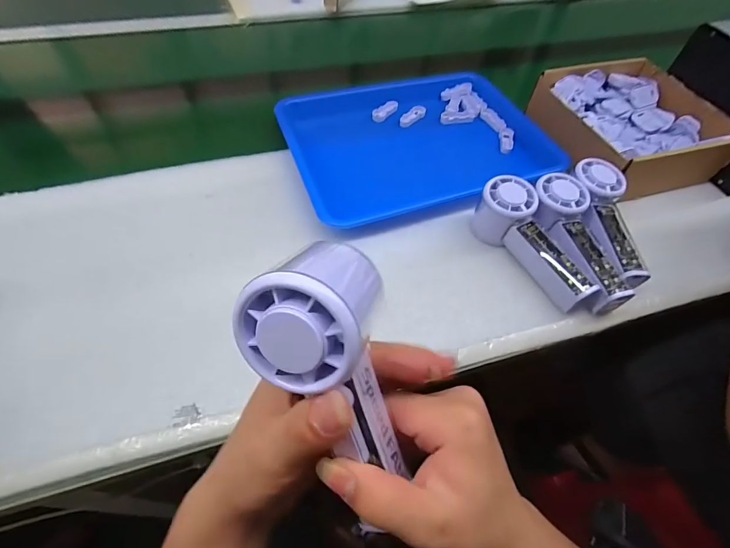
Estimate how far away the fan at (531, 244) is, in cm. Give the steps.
Endpoints: (486, 182), (571, 310)
Real size ≈ 16.3 cm
Apparent size = √((571 − 486)² + (310 − 182)²) = 154 px
Focal length ≈ 380 px
Depth = focal length × real size / apparent size = 380 × 16.3 / 154 = 40.2 cm
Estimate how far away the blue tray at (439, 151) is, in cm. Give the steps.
Endpoints: (314, 213), (562, 149)
Real size ≈ 35.4 cm
Apparent size = √((562 − 314)² + (213 − 149)²) = 256 px
Depth = focal length × real size / apparent size = 380 × 35.4 / 256 = 52.5 cm
